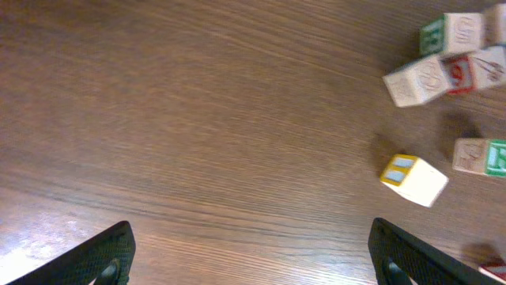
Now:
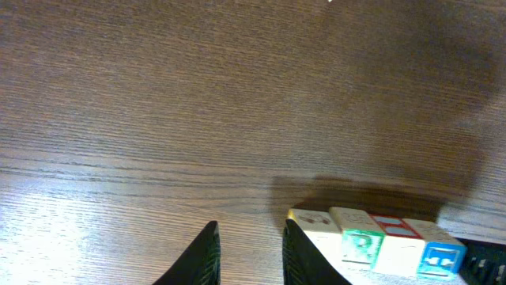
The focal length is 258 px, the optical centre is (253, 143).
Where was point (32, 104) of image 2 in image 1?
[172, 160]
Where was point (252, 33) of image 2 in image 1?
[343, 123]
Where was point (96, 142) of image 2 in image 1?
[214, 194]
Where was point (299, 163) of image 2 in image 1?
[370, 222]
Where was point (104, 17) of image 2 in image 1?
[240, 102]
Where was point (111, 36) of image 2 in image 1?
[242, 116]
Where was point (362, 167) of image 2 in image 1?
[418, 229]
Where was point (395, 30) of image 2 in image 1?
[442, 128]
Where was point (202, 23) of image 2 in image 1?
[309, 113]
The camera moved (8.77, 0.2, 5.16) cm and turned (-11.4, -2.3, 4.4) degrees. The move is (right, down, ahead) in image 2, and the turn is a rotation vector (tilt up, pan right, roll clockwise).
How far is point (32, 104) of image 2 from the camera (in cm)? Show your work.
In image 1: (172, 160)
Lens distortion: small
Corrected for the turn = (172, 160) rotated by (11.4, 2.3, -4.4) degrees = (182, 114)
Disparity in x = 182 - 32 = 150 px
Pixels from centre = 182 - 253 = -71 px
Depth = (focal length * move right - pixels from centre * move ahead) / disparity = (258 * 8.77 - (-71) * 5.16) / 150 = (2262.66 - (-366.36)) / 150 = 2629.02 / 150 = 17.5 cm
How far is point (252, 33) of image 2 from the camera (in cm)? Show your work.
In image 1: (343, 123)
Lens distortion: small
Corrected for the turn = (343, 123) rotated by (11.4, 2.3, -4.4) degrees = (355, 61)
Disparity in x = 355 - 252 = 103 px
Pixels from centre = 355 - 253 = 102 px
Depth = (focal length * move right - pixels from centre * move ahead) / disparity = (258 * 8.77 - 102 * 5.16) / 103 = (2262.66 - 526.32) / 103 = 1736.34 / 103 = 16.9 cm
